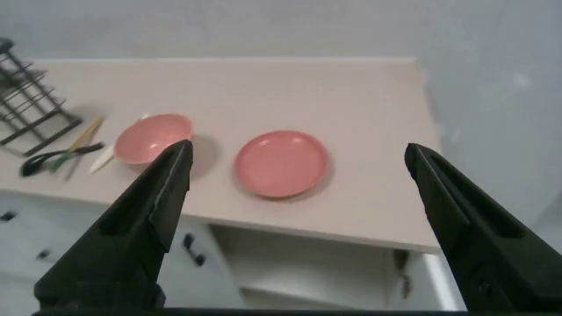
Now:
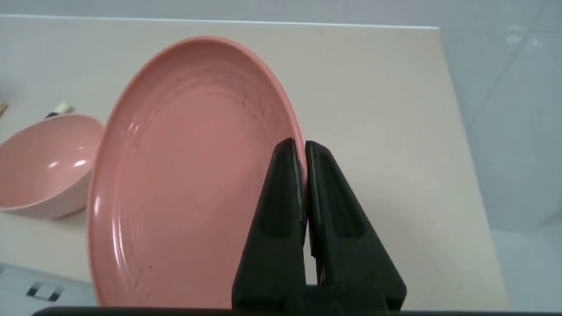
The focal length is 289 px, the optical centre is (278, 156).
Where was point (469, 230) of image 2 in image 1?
hidden
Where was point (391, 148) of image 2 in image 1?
[383, 136]
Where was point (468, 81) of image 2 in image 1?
[446, 97]
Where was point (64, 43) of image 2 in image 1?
[136, 75]
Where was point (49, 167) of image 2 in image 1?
[151, 147]
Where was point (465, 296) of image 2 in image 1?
hidden
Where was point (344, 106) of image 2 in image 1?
[349, 111]
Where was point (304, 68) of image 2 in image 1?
[318, 88]
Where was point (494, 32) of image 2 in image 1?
[460, 60]
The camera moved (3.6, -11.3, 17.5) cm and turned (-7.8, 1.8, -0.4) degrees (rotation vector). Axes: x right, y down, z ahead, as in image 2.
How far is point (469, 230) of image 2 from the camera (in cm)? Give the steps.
In image 1: hidden, so can't triangulate
Depth ≈ 35.0 cm
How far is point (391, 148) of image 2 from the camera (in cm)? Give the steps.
In image 1: (383, 136)
Lens distortion: small
With the camera's turn undone = (383, 136) rotated by (7.8, -1.8, 0.4) degrees = (375, 97)
Disparity in y = 97 − 148 = -51 px
Pixels from centre = 97 − 156 = -59 px
Depth = (focal length × move down − pixels from centre × move ahead) ÷ disparity = (289 × (-11.3) − (-59) × 17.5) ÷ (-51) = (-3265.7 − (-1032.5)) ÷ (-51) = -2233.2 ÷ (-51) = 43.8 cm
